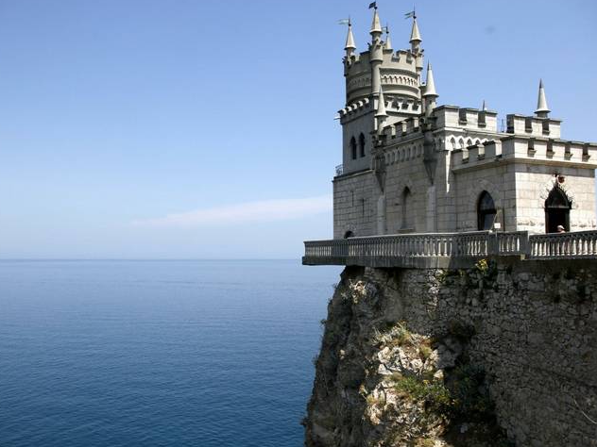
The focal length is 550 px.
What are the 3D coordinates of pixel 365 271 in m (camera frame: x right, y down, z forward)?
(3.27, 2.34, 26.90)

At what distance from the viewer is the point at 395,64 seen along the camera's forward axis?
3444 cm

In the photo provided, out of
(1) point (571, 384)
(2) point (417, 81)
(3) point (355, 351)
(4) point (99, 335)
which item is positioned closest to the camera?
(1) point (571, 384)

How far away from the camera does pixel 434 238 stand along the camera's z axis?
22.1 m

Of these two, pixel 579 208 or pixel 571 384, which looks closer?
pixel 571 384

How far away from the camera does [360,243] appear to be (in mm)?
27241

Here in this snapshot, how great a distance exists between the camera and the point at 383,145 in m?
30.7

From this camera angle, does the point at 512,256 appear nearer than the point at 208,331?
Yes

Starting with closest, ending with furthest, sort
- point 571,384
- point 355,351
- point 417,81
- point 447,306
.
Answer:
point 571,384, point 447,306, point 355,351, point 417,81

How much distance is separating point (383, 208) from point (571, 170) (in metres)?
10.2

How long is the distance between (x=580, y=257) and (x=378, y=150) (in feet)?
53.4

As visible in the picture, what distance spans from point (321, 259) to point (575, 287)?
16417 millimetres

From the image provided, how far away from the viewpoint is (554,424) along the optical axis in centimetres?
1682

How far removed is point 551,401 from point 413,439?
17.8 feet

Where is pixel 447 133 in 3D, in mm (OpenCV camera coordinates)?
(6925, -4198, 25470)

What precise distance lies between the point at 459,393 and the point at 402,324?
13.3ft

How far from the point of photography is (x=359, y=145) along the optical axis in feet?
111

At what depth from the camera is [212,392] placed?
4606 cm

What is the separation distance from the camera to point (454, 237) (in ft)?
71.5

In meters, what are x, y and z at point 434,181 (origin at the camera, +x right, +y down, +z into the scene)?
(6.50, -2.02, 26.27)

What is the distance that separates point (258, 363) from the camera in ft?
185

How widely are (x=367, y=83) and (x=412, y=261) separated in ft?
52.4
